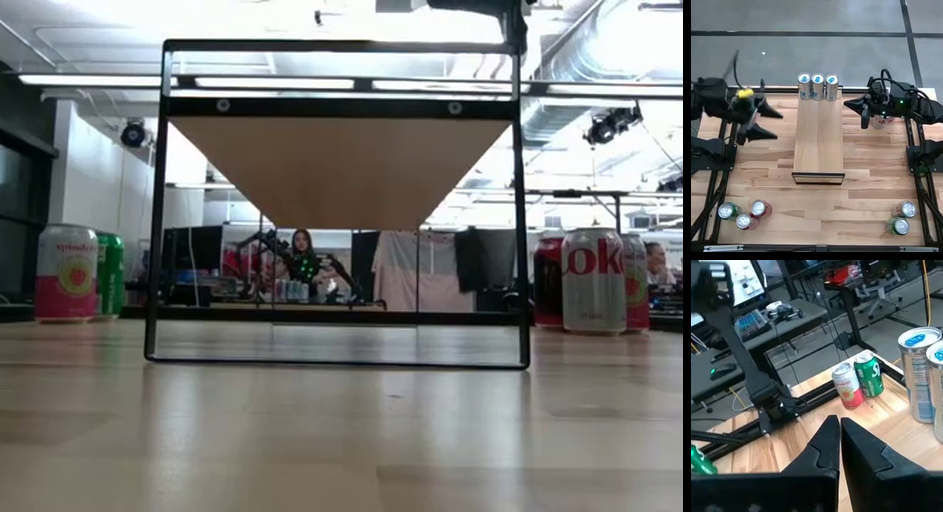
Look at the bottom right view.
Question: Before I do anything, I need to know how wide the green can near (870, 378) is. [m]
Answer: 0.065

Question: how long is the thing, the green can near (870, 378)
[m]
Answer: 0.128

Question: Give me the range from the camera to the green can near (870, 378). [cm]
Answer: 61.8

